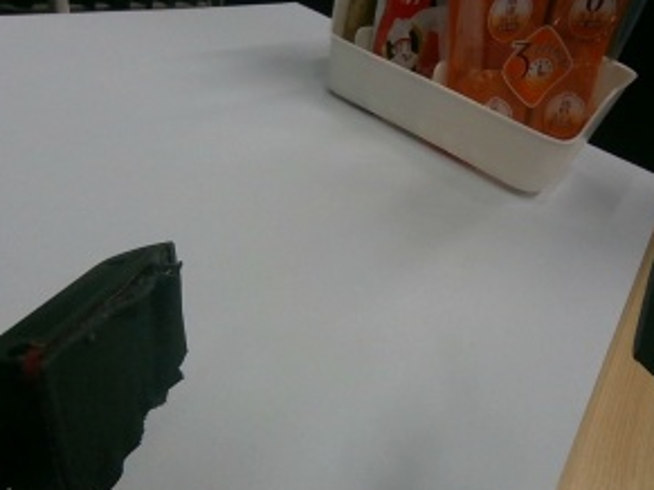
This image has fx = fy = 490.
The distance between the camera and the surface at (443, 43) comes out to 0.395 m.
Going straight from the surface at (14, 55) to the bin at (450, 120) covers 0.318 m.
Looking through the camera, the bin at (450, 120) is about 0.368 m away.
